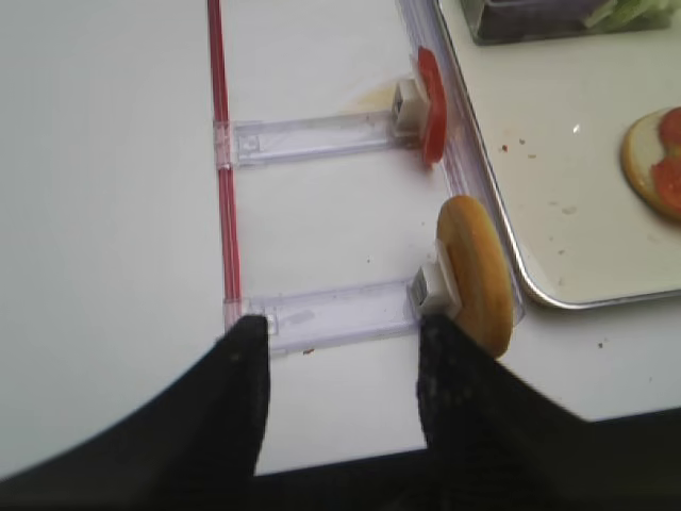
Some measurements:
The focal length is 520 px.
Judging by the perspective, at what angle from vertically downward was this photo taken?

around 23 degrees

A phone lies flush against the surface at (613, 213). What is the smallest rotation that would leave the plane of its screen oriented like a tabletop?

around 1 degree

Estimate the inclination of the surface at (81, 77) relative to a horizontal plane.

around 0 degrees

